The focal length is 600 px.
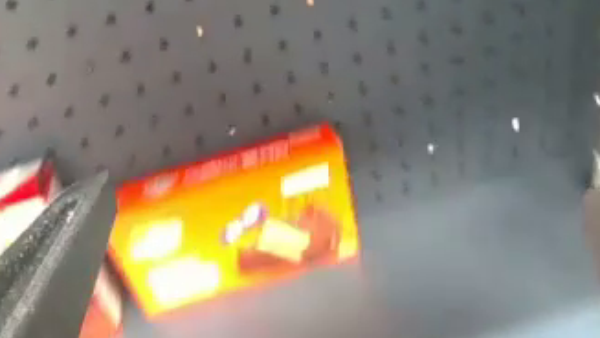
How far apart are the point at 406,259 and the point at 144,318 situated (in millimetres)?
201

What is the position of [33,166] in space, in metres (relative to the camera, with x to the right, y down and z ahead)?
(-0.164, -0.002, 0.373)

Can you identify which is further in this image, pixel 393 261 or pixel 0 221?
pixel 393 261

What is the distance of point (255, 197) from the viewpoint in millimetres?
417

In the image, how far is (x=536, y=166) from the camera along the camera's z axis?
52.0 centimetres

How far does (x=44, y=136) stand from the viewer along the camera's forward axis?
14.81 inches

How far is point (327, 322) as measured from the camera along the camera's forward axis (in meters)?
0.413

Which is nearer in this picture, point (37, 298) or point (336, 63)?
point (37, 298)

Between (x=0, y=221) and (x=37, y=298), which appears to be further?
(x=0, y=221)

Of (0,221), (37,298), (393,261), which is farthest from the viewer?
(393,261)

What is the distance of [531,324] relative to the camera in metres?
0.391

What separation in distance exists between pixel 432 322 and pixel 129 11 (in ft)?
0.895

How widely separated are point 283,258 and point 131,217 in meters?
0.117

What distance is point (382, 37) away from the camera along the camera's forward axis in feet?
1.355

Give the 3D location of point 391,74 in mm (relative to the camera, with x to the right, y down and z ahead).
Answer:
(65, -66, 432)

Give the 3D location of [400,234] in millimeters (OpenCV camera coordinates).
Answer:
(81, 52, 477)

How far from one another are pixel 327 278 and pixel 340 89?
0.454 feet

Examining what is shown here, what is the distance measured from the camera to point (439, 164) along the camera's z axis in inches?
19.25

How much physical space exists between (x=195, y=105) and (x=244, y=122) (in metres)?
0.037

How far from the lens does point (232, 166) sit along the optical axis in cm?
41.8

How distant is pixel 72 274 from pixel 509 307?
363 mm

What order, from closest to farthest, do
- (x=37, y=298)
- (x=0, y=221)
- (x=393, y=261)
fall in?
(x=37, y=298)
(x=0, y=221)
(x=393, y=261)

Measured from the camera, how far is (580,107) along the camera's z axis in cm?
50.2
